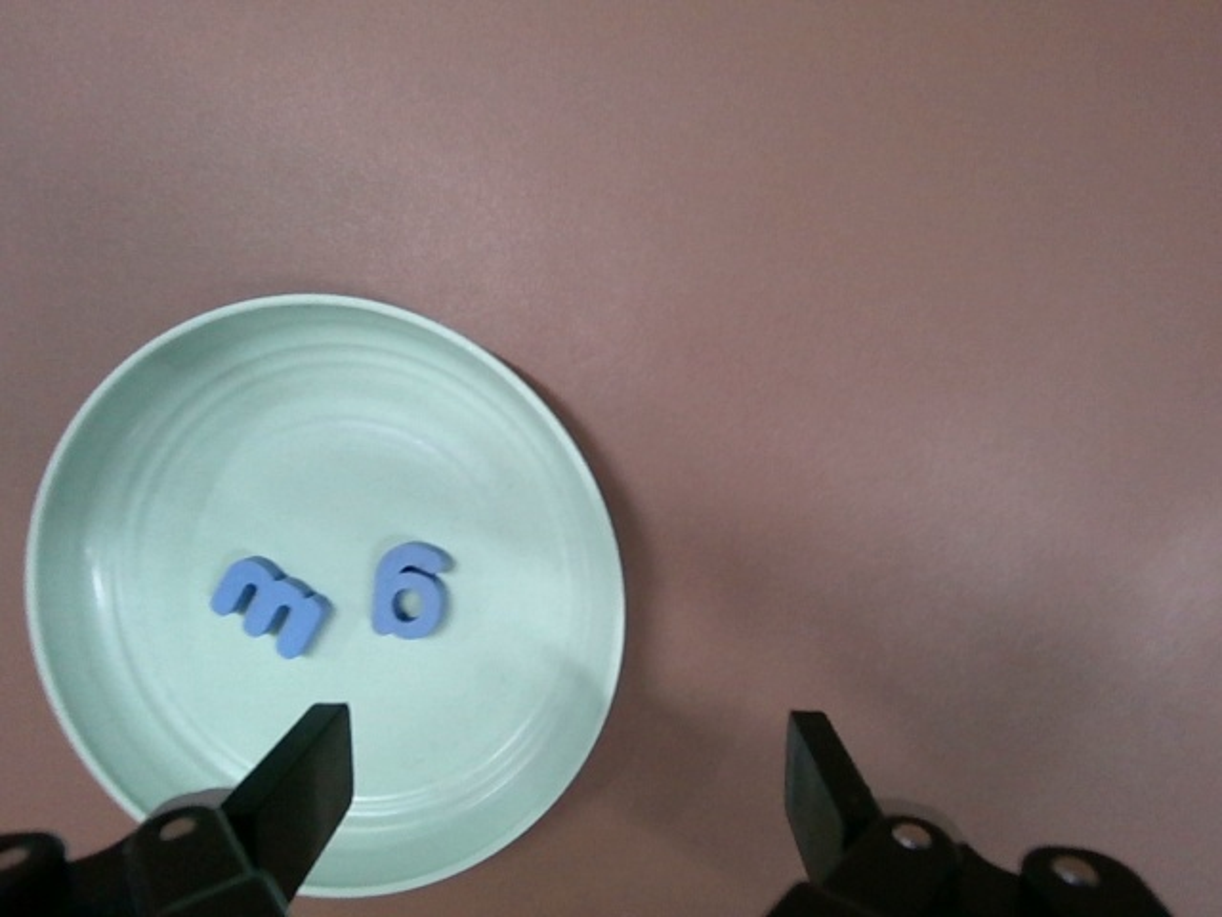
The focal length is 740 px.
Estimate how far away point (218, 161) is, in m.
0.26
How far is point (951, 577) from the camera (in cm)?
25.4
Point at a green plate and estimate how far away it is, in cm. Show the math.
Position in the image: (478, 421)
Edge pixels: (49, 464), (606, 714)
Apparent size = sqrt((606 - 49)**2 + (714 - 464)**2) = 611 px
True size ~ 19.8 cm
Depth = focal length * true size / apparent size = 740 * 19.8 / 611 = 24.0 cm
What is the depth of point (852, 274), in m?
0.25
